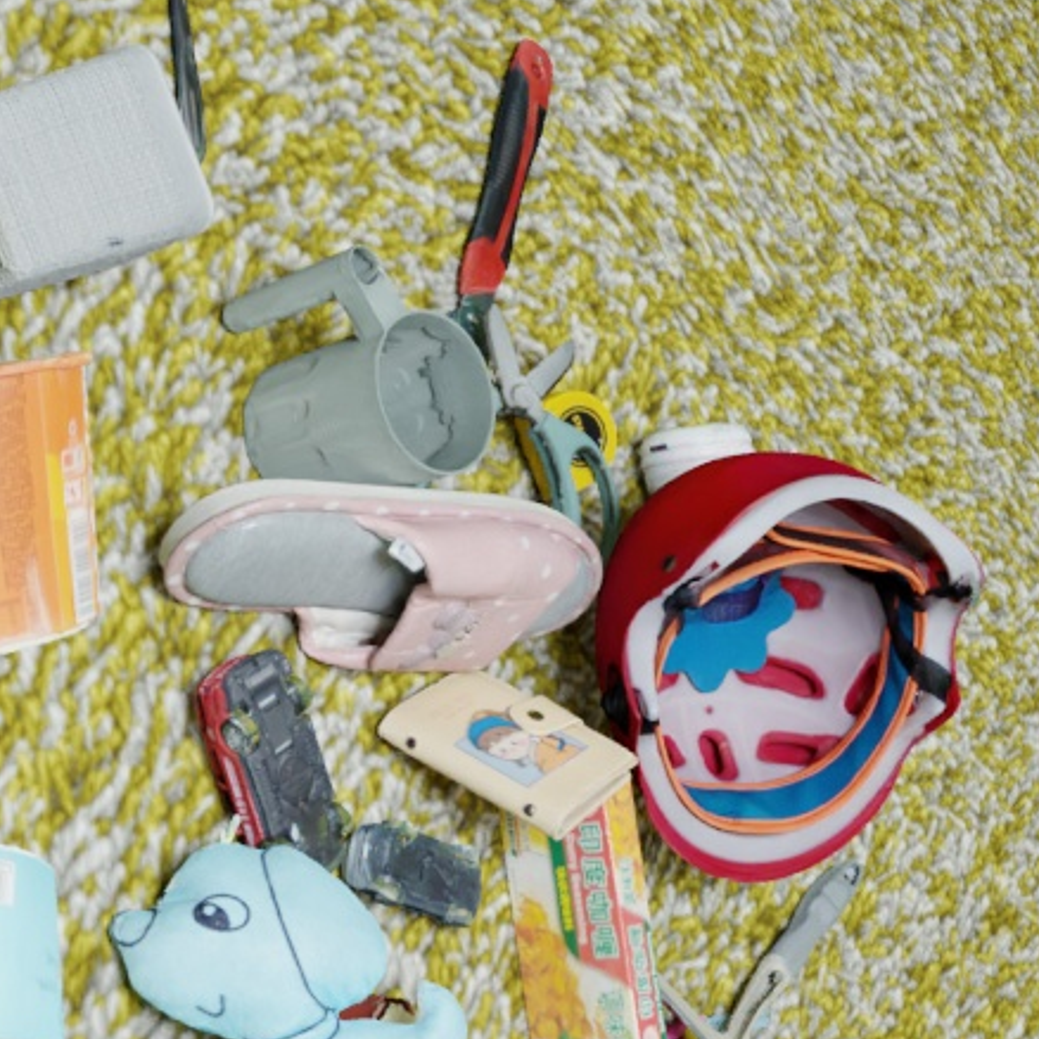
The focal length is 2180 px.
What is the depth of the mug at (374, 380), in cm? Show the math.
Edges: (245, 402), (499, 402)
Physical size ≈ 12.7 cm
Apparent size = 499 - 245 = 254 px
Depth = focal length × physical size / apparent size = 2180 × 12.7 / 254 = 109.0 cm
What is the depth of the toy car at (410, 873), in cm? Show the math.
Edges: (345, 849), (480, 895)
Physical size ≈ 7.3 cm
Apparent size = √((480 - 345)² + (895 - 849)²) = 143 px
Depth = focal length × physical size / apparent size = 2180 × 7.3 / 143 = 111.3 cm
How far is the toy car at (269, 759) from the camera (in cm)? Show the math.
Edges: (259, 651), (330, 867)
Physical size ≈ 11.0 cm
Apparent size = √((330 - 259)² + (867 - 651)²) = 227 px
Depth = focal length × physical size / apparent size = 2180 × 11.0 / 227 = 105.6 cm
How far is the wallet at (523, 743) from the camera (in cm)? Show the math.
Edges: (414, 693), (604, 802)
Physical size ≈ 11.5 cm
Apparent size = √((604 - 414)² + (802 - 693)²) = 219 px
Depth = focal length × physical size / apparent size = 2180 × 11.5 / 219 = 114.5 cm
